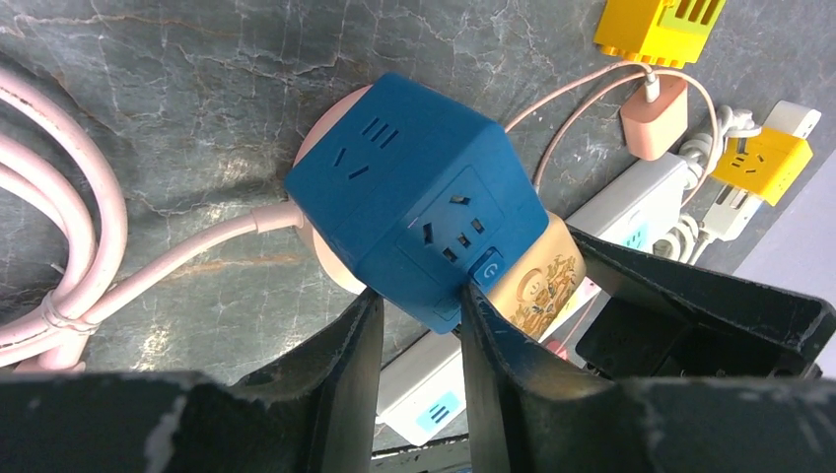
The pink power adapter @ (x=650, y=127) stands 1 inch high.
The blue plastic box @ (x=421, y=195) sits 5 inches from the camera.
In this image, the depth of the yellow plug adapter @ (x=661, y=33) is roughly 9 inches.
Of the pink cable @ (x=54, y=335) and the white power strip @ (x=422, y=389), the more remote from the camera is the white power strip.
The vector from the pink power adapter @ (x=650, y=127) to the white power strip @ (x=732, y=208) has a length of 9 inches.
